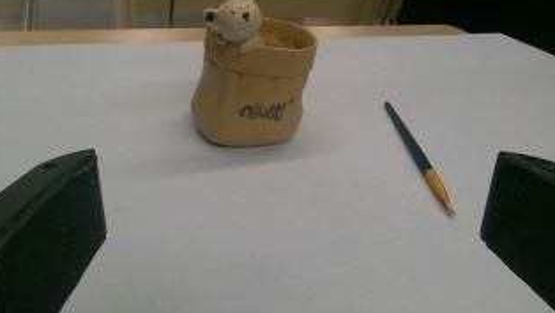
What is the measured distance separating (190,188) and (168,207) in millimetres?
21

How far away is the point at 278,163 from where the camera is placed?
27.7 cm

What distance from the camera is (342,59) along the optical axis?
1.540 ft

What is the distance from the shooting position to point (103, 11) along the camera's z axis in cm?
251.0

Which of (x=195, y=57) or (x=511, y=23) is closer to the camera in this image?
(x=195, y=57)

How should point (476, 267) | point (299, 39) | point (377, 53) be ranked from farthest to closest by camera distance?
point (377, 53), point (299, 39), point (476, 267)

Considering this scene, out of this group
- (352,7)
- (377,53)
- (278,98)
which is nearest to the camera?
(278,98)

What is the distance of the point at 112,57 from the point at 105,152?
0.16 m

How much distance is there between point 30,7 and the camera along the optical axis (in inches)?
93.15

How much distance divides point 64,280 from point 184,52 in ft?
1.21

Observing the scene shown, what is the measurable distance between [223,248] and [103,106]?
169 millimetres

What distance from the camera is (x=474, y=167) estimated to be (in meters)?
0.32

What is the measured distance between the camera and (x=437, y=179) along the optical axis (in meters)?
0.28

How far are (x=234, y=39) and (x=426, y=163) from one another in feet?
0.57

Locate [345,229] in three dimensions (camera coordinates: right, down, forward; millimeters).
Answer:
(41, 44, 237)

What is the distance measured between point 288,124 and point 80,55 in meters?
0.23

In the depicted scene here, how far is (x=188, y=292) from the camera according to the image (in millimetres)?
181

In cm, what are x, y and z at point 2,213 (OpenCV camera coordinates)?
(-4.6, 0.9, 6.1)

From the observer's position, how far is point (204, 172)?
0.26 metres

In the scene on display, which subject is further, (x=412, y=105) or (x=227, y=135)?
(x=412, y=105)

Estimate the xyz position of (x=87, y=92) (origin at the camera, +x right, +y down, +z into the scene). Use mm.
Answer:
(-159, -53, 311)

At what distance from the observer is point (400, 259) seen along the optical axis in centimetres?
22.5

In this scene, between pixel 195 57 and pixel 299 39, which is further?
pixel 195 57
